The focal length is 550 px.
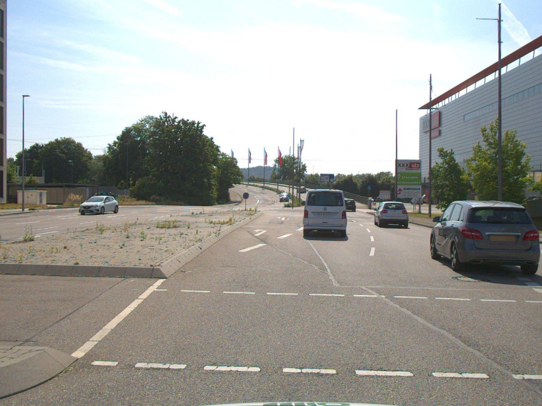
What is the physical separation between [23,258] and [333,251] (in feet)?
28.0

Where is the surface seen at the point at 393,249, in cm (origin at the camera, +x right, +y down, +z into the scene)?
(395, 142, 1759)

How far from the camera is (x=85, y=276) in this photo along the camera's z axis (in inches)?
404

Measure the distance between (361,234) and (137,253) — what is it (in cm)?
1393

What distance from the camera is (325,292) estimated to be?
29.7ft

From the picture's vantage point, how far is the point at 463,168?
52.6 meters

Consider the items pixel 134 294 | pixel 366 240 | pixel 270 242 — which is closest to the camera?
pixel 134 294

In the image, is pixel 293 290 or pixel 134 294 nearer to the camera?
pixel 134 294

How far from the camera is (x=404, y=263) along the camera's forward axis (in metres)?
13.5

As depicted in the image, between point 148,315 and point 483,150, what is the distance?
1601 inches

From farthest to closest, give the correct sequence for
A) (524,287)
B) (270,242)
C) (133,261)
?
(270,242) → (133,261) → (524,287)

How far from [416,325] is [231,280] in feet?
13.6

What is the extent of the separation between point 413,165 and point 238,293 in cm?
5739

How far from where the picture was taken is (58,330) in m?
6.15

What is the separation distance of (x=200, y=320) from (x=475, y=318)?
3.60 meters

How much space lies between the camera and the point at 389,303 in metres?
8.14

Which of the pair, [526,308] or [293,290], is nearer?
[526,308]

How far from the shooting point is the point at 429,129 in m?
45.4

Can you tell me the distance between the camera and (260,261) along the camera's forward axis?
43.6 feet

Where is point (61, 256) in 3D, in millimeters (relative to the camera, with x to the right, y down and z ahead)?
(-4499, 1091, 11814)

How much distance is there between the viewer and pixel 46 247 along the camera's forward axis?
13751 mm

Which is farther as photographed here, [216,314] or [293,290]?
[293,290]

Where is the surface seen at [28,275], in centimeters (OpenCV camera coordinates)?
(-444, 127, 1006)
